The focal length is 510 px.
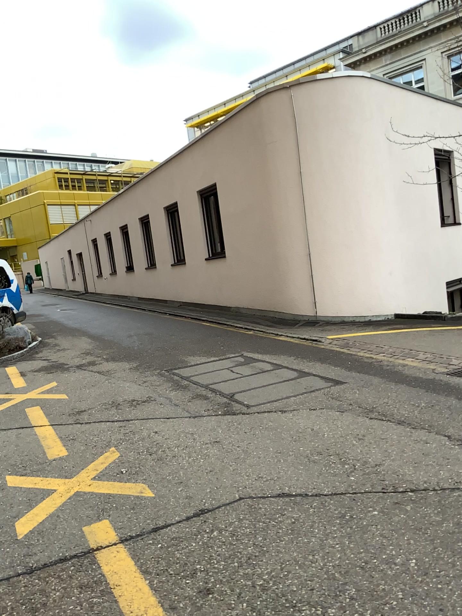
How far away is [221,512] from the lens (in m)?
2.85

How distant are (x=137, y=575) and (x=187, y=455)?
54.2 inches

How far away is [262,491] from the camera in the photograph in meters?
3.07

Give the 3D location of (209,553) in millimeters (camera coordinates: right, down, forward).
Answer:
(-100, 1223, 2477)

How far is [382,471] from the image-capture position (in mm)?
3180

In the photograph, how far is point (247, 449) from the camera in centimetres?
372

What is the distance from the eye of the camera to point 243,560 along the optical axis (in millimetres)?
2402

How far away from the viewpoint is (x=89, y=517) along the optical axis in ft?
9.70

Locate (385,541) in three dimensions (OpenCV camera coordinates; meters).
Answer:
(0.74, 1.15, 2.45)

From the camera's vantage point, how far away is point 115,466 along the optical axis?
3561mm

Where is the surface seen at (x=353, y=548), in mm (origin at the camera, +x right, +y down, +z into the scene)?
(586, 1171, 2418)

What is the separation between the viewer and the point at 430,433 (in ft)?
12.1

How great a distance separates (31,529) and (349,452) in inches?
80.7

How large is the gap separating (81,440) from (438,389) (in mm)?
3150

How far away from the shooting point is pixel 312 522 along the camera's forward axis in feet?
8.77
